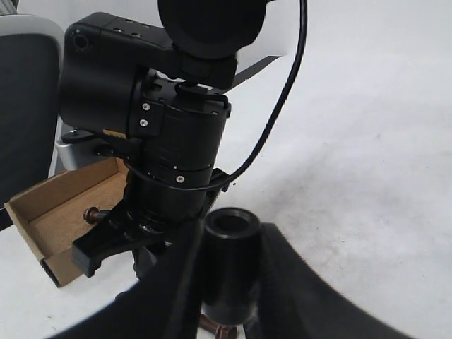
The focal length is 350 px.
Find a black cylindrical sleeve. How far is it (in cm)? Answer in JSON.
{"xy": [230, 244], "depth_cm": 10.1}
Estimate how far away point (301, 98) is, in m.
0.627
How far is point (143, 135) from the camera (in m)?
0.236
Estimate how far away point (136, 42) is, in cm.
21.5
